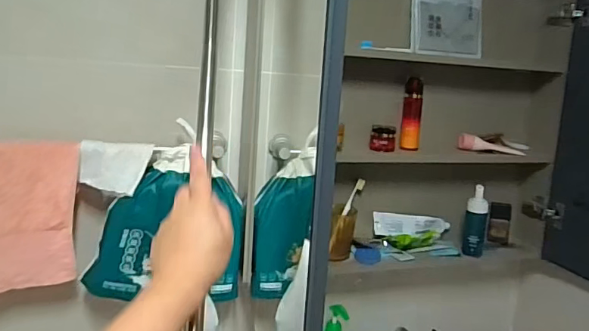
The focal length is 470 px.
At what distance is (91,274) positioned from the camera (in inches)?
36.00

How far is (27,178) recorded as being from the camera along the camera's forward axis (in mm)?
843

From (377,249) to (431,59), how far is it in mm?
429

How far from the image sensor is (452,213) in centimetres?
110.4

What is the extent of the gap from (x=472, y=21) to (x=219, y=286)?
763mm

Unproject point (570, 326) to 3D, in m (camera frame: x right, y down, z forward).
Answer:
(0.657, 0.380, 1.112)

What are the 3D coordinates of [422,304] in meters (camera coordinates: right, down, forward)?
(0.328, 0.349, 1.210)

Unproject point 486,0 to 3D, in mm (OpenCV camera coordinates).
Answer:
(501, -430, 1168)

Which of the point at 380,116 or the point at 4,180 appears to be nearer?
the point at 4,180

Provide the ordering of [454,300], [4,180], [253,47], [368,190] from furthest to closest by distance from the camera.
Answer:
[454,300]
[368,190]
[253,47]
[4,180]

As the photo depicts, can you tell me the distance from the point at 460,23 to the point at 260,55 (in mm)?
437

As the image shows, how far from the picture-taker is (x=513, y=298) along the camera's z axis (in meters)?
1.240

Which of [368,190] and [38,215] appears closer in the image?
[38,215]

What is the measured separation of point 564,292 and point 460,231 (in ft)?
0.931

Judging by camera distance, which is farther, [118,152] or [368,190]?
[368,190]

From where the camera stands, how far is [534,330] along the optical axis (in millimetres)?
1212

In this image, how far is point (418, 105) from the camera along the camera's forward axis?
102.5 centimetres

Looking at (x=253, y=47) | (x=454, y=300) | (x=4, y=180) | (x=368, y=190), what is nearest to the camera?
(x=4, y=180)

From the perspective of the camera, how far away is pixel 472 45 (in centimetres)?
101.1

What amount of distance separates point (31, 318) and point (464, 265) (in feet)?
3.175

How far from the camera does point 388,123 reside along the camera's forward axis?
3.391 feet

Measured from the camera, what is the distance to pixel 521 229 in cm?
115.6

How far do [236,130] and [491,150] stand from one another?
59.2cm
